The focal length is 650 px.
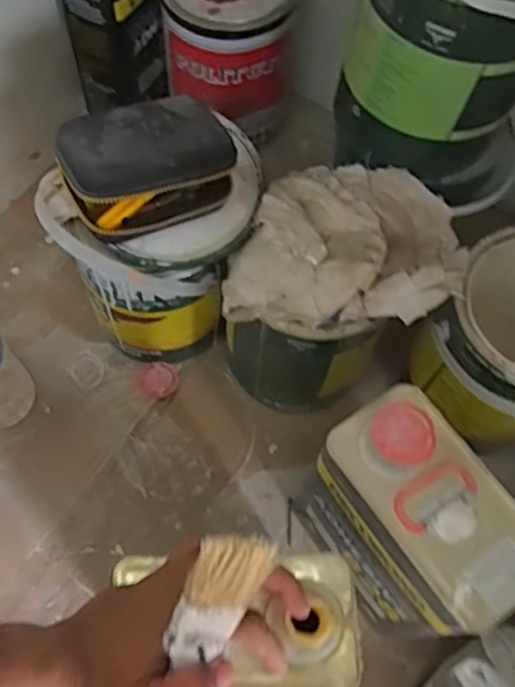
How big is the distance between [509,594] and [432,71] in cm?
39.9

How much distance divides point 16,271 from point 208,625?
0.59 meters

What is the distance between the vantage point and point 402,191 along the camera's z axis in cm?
62.5

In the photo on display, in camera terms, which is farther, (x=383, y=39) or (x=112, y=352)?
(x=112, y=352)

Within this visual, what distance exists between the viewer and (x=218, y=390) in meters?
0.76

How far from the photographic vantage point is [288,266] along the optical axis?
56.1 centimetres

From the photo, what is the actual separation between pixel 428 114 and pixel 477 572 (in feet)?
1.23

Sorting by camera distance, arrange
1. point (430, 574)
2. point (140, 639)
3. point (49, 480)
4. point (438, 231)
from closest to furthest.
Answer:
point (140, 639), point (430, 574), point (438, 231), point (49, 480)

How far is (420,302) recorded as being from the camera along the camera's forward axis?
56.2cm

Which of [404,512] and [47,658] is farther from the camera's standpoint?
[404,512]

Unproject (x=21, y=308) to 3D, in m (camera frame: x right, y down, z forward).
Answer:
(-0.289, -0.042, 0.788)

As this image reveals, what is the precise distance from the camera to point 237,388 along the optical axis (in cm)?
75.7

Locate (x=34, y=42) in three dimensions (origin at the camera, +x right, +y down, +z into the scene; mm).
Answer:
(-285, -383, 827)

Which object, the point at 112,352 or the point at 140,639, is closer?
the point at 140,639

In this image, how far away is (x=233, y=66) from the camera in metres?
0.76

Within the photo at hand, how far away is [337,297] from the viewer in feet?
1.83

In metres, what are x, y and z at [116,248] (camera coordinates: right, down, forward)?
(-0.122, -0.081, 0.561)

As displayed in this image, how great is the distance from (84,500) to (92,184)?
0.36 m

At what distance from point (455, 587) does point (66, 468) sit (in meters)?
0.43

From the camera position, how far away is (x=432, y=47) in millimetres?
516

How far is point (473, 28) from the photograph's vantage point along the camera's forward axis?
49.2 centimetres

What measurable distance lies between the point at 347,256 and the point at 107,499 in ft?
1.19

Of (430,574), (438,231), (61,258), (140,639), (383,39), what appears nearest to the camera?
(140,639)
